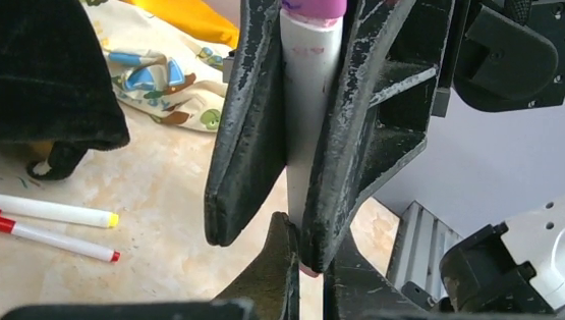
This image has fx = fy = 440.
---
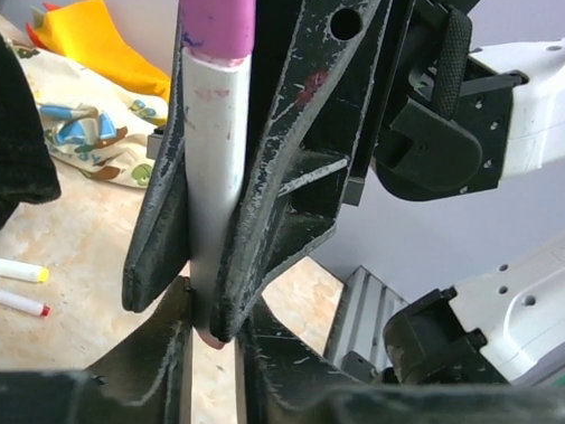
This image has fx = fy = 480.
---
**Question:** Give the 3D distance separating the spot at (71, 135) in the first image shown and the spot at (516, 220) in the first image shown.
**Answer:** 34.9 centimeters

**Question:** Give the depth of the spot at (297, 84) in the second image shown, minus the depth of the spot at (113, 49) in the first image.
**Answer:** -34.8 centimeters

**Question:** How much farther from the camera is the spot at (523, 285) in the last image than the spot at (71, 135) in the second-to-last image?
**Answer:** 5.5 centimeters

